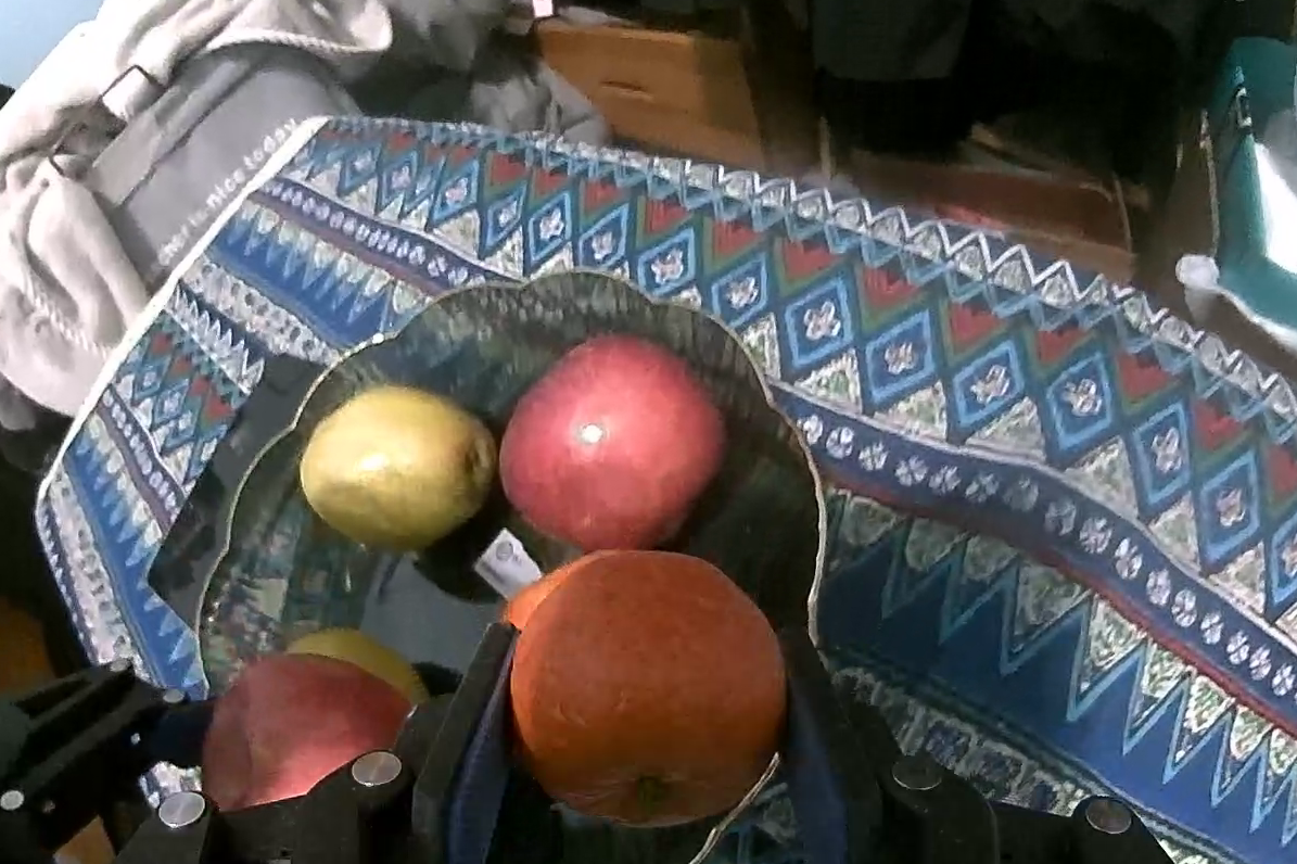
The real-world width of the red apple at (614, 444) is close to 5.9 cm.
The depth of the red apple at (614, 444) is 18.5 cm.
